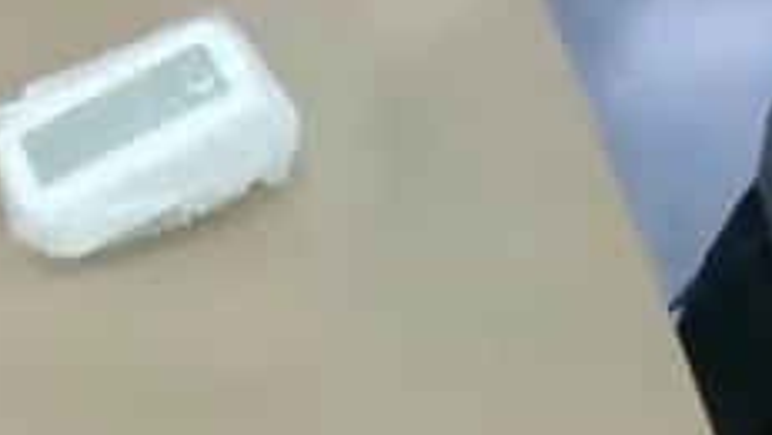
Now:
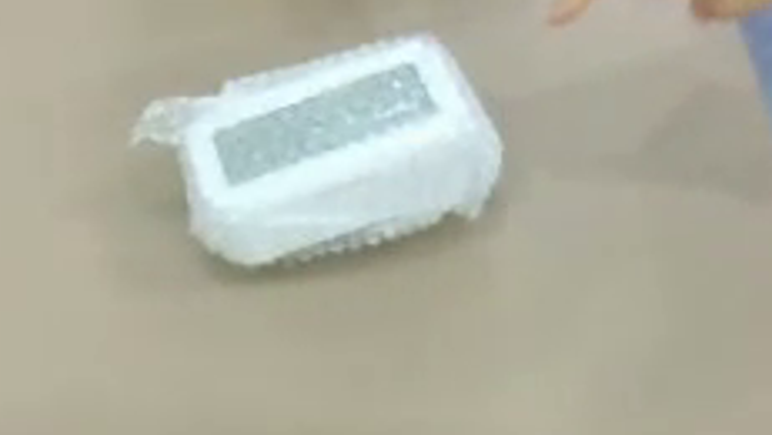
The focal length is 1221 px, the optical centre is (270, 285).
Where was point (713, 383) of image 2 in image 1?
[529, 313]
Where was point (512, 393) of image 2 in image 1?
[335, 348]
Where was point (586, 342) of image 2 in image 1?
[401, 290]
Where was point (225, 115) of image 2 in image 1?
[30, 118]
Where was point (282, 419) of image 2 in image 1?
[120, 402]
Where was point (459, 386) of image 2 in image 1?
[283, 348]
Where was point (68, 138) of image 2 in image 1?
out of view
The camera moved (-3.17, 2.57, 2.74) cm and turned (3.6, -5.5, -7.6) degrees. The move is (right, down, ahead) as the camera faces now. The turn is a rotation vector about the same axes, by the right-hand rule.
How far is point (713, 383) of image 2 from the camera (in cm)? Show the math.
Match in image 1: (529, 313)
Lens distortion: too large to triangulate
Depth ≈ 57.3 cm
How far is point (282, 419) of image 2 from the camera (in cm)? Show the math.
Match in image 1: (120, 402)
Lens distortion: small
Without the rotation = (120, 402) rotated by (-3.6, 5.5, 7.6) degrees = (218, 465)
Parallax in x = 218 - 282 = -64 px
Pixels from centre = 218 - 270 = -52 px
Depth = (focal length · move right - pixels from centre · move ahead) / parallax = (1221 · (-3.17) - (-52) · 2.74) / (-64) = (-3870.57 - (-142.48)) / (-64) = -3728.09 / (-64) = 58.3 cm
